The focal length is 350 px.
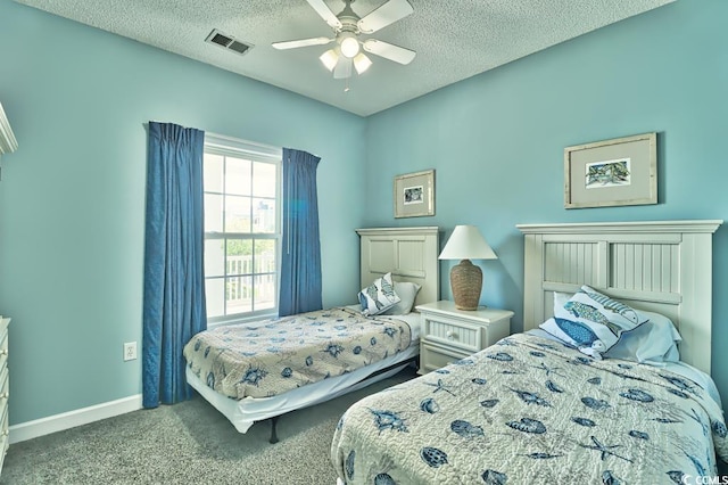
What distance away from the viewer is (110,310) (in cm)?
247

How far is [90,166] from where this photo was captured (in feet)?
7.84

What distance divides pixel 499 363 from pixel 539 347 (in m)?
0.38

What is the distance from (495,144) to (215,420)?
305cm

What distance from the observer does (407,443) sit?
44.9 inches

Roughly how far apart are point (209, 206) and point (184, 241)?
435 mm

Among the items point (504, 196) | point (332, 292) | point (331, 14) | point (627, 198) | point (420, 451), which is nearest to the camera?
point (420, 451)

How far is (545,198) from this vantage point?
2658mm

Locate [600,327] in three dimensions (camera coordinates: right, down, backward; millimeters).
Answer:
(1328, 477, -1941)

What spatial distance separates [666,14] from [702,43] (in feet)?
0.96

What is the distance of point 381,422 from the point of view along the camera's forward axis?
4.13 ft

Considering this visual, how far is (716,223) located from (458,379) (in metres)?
1.64

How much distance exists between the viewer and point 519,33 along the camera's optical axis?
2432 mm

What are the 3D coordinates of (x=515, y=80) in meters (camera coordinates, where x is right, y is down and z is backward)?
(1.25, -1.33, -2.83)

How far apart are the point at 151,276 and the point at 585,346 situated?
2.94m

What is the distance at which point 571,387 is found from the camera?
154 centimetres

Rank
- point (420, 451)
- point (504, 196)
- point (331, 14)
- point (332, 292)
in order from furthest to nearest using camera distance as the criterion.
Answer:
point (332, 292)
point (504, 196)
point (331, 14)
point (420, 451)

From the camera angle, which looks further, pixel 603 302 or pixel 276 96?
pixel 276 96

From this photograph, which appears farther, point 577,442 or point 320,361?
point 320,361

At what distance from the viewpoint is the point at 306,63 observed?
9.42ft

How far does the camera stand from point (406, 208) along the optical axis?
368 cm

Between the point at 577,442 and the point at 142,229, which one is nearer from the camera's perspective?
the point at 577,442

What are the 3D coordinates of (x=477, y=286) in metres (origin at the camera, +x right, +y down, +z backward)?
(0.91, 0.35, -2.77)
